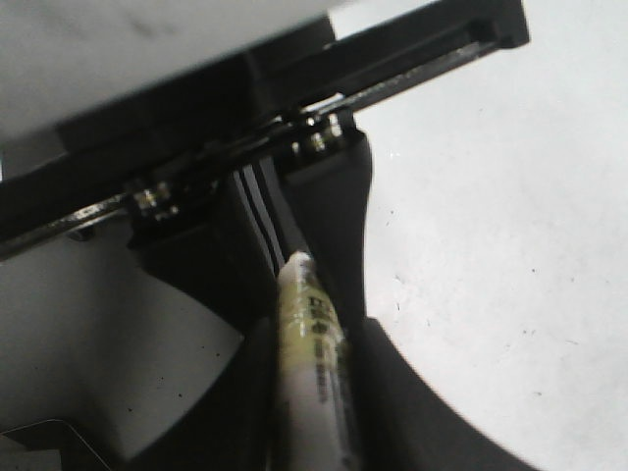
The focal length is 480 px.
What's the z-distance of the spot at (565, 315) from the camera? -> 24.4 centimeters
Can you measure the spot at (565, 315) to the spot at (384, 157)? -> 14.5 centimeters
What's the spatial distance between the spot at (528, 376) and the spot at (508, 305)? -> 3.6 centimeters
How far into the scene is the spot at (422, 233), counting from the camera? -> 29.3 centimeters
So is the spot at (408, 38) further from the camera than 20 centimeters, would you say? -> no
